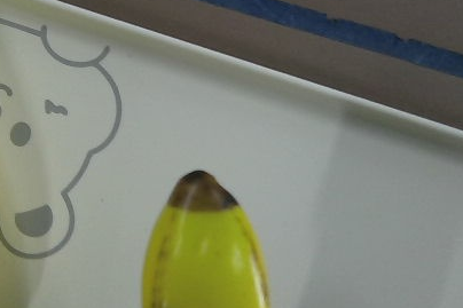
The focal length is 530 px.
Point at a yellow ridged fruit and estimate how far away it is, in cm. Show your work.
Position in the image: (205, 285)
Edge pixels: (146, 259), (263, 259)
Span in pixels = 263 − 146 = 117 px
Physical span ≈ 2.9 cm
Depth = focal length × physical span / span in pixels = 530 × 2.9 / 117 = 13.1 cm
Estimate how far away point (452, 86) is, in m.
0.229
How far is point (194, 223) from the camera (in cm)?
13.0
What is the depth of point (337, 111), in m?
0.228
